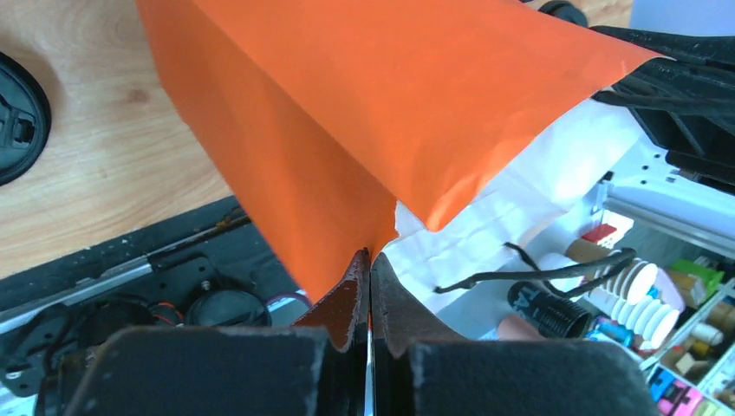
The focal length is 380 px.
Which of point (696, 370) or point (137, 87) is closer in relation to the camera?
point (137, 87)

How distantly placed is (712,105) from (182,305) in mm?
454

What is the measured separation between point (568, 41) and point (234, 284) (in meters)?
0.400

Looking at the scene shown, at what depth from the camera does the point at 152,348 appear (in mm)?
32

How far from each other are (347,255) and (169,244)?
32.0 centimetres

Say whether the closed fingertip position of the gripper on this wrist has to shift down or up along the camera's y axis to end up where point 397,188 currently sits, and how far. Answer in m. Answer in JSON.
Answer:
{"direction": "up", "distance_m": 0.024}

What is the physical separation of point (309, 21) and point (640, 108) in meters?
0.153

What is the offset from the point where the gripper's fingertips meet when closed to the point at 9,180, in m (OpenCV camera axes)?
(-0.239, -0.038, 0.095)

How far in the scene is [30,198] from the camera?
30.5 centimetres

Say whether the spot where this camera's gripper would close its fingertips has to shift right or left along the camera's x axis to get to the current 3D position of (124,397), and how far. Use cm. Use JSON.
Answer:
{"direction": "left", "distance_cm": 1.9}

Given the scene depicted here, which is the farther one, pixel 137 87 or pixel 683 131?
pixel 137 87

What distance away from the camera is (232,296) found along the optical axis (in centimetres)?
41.4

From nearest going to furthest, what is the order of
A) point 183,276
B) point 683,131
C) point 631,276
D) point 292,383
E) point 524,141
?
point 292,383
point 524,141
point 683,131
point 183,276
point 631,276

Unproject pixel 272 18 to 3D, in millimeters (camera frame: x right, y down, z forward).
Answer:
(-45, -85, 164)

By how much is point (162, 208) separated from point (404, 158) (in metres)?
0.329

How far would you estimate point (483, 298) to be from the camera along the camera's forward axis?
2.375 ft

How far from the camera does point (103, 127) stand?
1.025 feet

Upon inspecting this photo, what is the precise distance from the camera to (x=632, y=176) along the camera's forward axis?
18.85 inches

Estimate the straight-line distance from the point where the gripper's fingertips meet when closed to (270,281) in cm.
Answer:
33.7

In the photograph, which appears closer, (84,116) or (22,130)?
(22,130)

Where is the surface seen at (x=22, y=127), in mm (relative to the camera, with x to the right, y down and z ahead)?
(-239, -57, 252)

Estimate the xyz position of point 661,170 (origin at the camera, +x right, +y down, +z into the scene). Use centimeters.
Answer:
(35.3, -5.1, 45.5)

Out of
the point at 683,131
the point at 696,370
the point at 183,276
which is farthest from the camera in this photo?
the point at 696,370

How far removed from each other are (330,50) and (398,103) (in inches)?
1.59

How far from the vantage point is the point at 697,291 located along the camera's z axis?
2964mm

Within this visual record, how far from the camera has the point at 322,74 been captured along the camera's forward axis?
0.139m

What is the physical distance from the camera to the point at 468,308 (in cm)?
71.0
